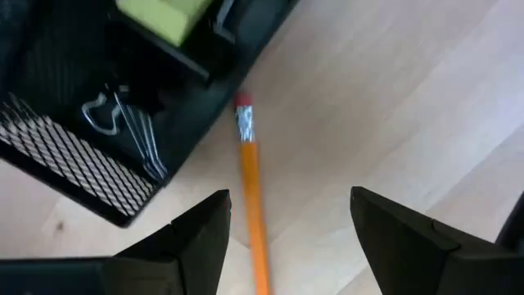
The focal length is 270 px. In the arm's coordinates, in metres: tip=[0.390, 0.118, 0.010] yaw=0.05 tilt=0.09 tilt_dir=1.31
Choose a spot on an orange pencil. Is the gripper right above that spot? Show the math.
Orange pencil: at (249, 197)
Where the gripper would land: (285, 186)
Gap right in the picture ~ -0.016 m
Gap up in the picture ~ -0.005 m
Picture right, in the arm's axes = (cos(yaw), sin(yaw)) = (cos(0.05), sin(0.05)) = (0.999, 0.050)
Picture up, in the arm's axes = (-sin(yaw), cos(yaw)) = (-0.050, 0.999)
Move = gap right * picture right + gap up * picture up = -0.016 * (0.999, 0.050) + (-0.005) * (-0.050, 0.999) = (-0.016, -0.006) m
Goal = tip + move = (0.390, 0.118) + (-0.016, -0.006) = (0.374, 0.112) m
Length of the move = sqrt((-0.016)**2 + (-0.006)**2) = 0.017 m
Lined up (within 0.02 m)? 0.017 < 0.02, so yes
